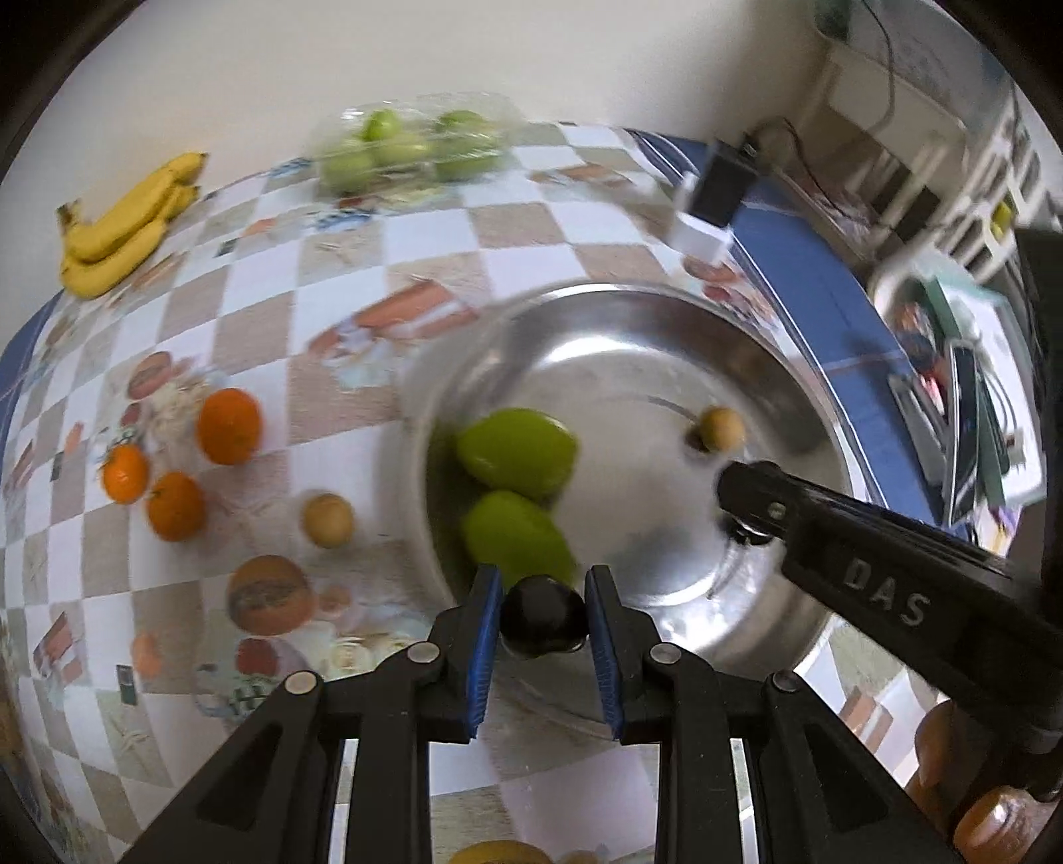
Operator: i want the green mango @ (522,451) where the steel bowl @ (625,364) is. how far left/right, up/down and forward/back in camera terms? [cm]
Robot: right 5.7 centimeters, then up 5.3 centimeters, then forward 5.8 centimeters
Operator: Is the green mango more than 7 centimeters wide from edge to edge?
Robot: nope
